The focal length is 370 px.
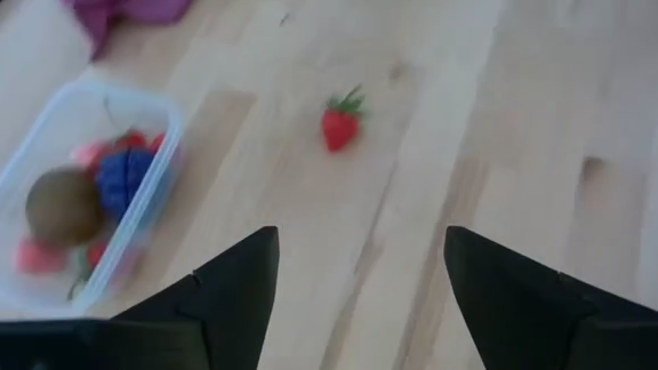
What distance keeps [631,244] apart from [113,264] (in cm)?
36.7

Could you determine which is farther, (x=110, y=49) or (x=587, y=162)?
(x=110, y=49)

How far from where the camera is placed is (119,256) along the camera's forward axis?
0.253m

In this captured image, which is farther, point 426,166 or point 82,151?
point 82,151

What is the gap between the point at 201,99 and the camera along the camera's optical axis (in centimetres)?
35.3

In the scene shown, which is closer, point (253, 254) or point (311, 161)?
point (253, 254)

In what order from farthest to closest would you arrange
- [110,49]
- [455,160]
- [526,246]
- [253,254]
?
[110,49] → [455,160] → [526,246] → [253,254]

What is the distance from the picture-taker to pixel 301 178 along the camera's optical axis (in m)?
0.314

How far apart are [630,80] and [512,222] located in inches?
6.60

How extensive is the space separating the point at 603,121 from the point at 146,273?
0.394 metres

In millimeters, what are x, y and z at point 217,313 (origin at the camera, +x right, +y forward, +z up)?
(-19, 63, -22)

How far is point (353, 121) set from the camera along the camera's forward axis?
0.320 meters

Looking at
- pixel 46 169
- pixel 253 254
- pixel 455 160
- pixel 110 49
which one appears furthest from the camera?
pixel 110 49

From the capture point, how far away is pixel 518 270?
75mm

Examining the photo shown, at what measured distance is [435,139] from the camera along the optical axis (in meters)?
0.311

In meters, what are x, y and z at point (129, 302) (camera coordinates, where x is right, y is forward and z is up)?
(-0.158, 0.293, -0.093)

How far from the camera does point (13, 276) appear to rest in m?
0.310

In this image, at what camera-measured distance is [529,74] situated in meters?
0.322

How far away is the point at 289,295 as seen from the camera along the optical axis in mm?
281

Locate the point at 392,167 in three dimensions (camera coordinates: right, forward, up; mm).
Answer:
(53, 307, 15)

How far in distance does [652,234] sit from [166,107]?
38.2cm

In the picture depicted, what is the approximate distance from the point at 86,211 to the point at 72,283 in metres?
0.069

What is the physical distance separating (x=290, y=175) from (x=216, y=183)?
0.215ft
